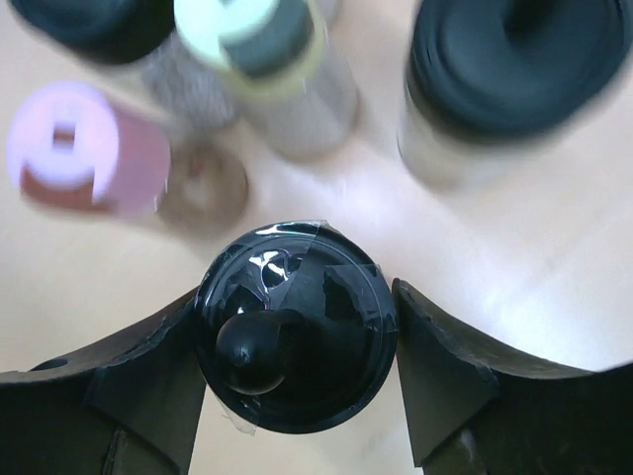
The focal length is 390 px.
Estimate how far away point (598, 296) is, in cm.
19.8
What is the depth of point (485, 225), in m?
0.209
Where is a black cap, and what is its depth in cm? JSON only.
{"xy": [109, 32], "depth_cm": 13.4}
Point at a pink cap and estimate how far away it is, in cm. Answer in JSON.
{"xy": [80, 153], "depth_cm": 13.5}
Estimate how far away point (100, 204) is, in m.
0.138
